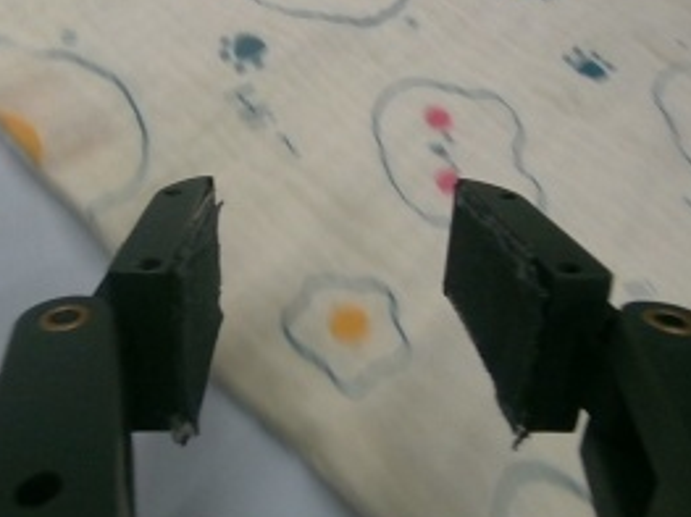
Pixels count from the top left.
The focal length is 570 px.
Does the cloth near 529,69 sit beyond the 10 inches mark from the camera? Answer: no
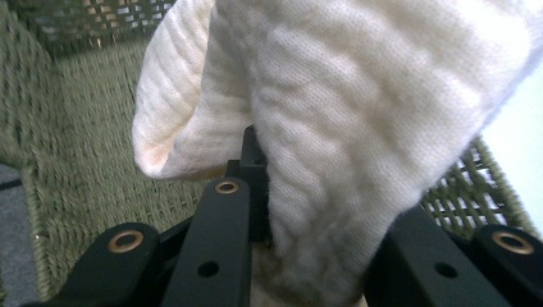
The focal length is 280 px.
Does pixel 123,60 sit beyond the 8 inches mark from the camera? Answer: yes
